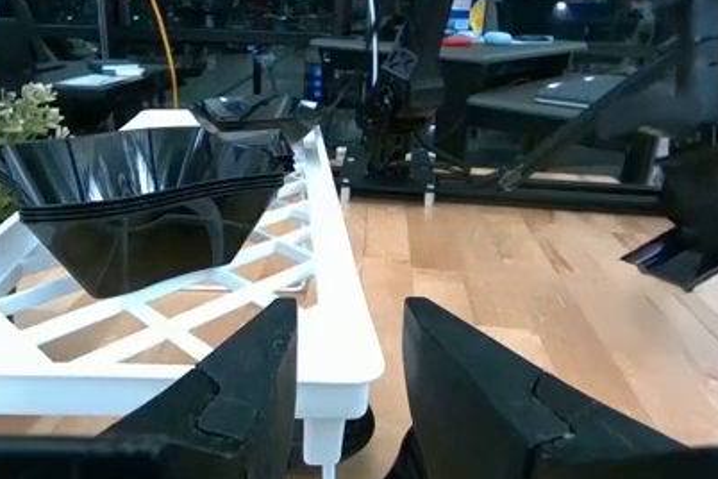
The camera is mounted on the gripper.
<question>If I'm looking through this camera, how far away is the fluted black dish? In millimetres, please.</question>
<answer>175 mm</answer>
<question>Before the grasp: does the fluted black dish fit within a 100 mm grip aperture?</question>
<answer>Yes</answer>
